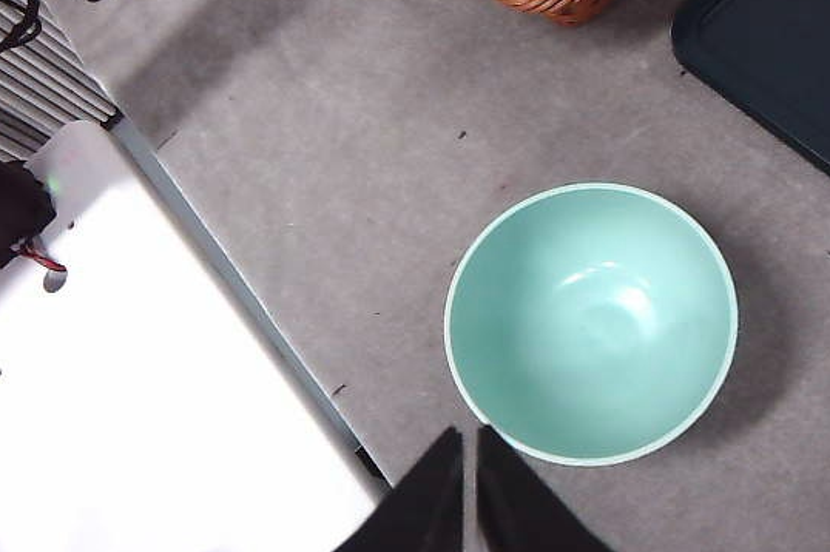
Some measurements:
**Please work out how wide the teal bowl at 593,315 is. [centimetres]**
about 11.1 centimetres

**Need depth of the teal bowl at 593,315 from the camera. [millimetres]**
about 331 millimetres

